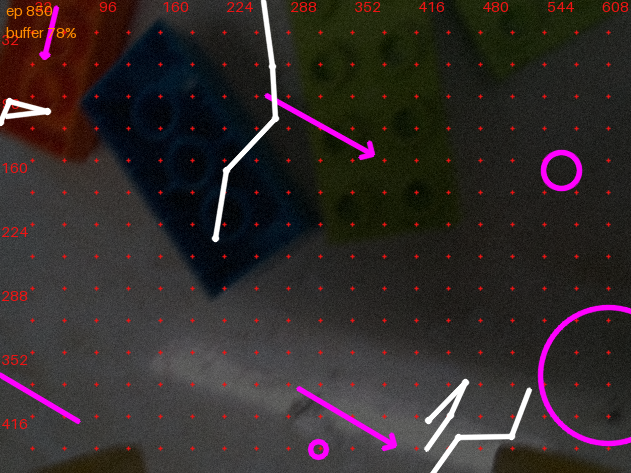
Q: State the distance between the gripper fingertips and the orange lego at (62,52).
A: Around 13.9 cm, I'd say.
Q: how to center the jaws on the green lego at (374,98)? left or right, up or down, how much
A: I'd say 1.3 cm right and 5.9 cm up.
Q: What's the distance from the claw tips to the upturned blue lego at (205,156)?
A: The gap is 8.6 cm.
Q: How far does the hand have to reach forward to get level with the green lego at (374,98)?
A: Roughly 5.3 cm ahead of the tips.
